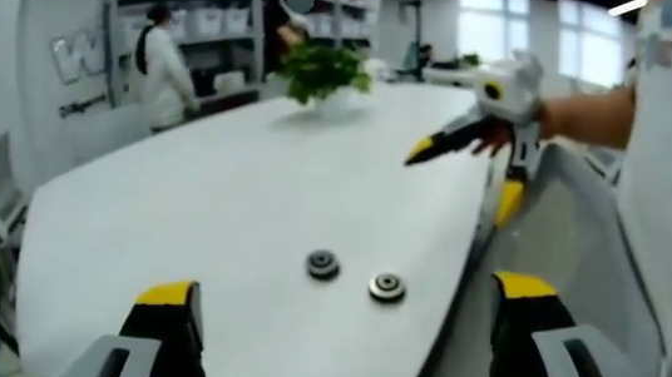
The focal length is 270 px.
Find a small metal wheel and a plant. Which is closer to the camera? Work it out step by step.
Small metal wheel: pixel (386, 288), depth ~ 27.5 cm
Plant: pixel (317, 70), depth ~ 88.0 cm
Comparison: 27.5 < 88.0
Closer to the camera: small metal wheel
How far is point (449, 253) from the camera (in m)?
0.339
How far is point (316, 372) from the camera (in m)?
0.194
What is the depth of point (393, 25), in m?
4.609
